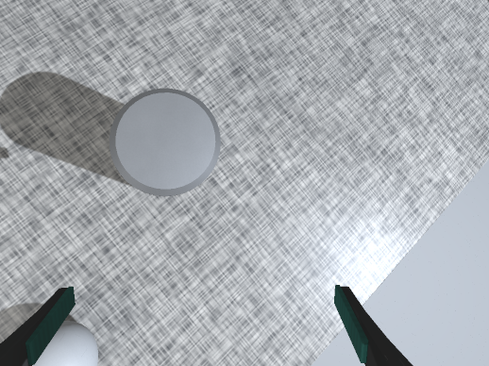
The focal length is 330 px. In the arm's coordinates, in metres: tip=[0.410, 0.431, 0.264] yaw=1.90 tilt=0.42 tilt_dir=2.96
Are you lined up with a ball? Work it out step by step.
Ball: at (70, 347)
Going straight down, the gripper lands at: (176, 232)
Offset right in the picture: about -0.074 m
Offset up in the picture: about -0.072 m
Picture right, in the arm's axes = (cos(yaw), sin(yaw)) = (cos(1.90), sin(1.90)) = (-0.323, 0.946)
Picture up, in the arm's axes = (-sin(yaw), cos(yaw)) = (-0.946, -0.323)
Move = offset right * picture right + offset up * picture up = -0.074 * (-0.323, 0.946) + (-0.072) * (-0.946, -0.323) = (0.092, -0.047) m
Goal = tip + move = (0.410, 0.431) + (0.092, -0.047) = (0.502, 0.384) m
Distance to move = sqrt(0.092^2 + (-0.047)^2) = 0.103 m
Lined up (within 0.02 m)? 0.103 >= 0.02, so no
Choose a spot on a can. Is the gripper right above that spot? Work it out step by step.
Can: at (164, 141)
Going straight down, the gripper lands at: (176, 232)
Offset right in the picture: about -0.015 m
Offset up in the picture: about 0.065 m
Picture right, in the arm's axes = (cos(yaw), sin(yaw)) = (cos(1.90), sin(1.90)) = (-0.323, 0.946)
Picture up, in the arm's axes = (-sin(yaw), cos(yaw)) = (-0.946, -0.323)
Move = offset right * picture right + offset up * picture up = -0.015 * (-0.323, 0.946) + 0.065 * (-0.946, -0.323) = (-0.057, -0.035) m
Goal = tip + move = (0.410, 0.431) + (-0.057, -0.035) = (0.353, 0.396) m
Distance to move = sqrt((-0.057)^2 + (-0.035)^2) = 0.067 m
Lined up (within 0.02 m)? 0.067 >= 0.02, so no
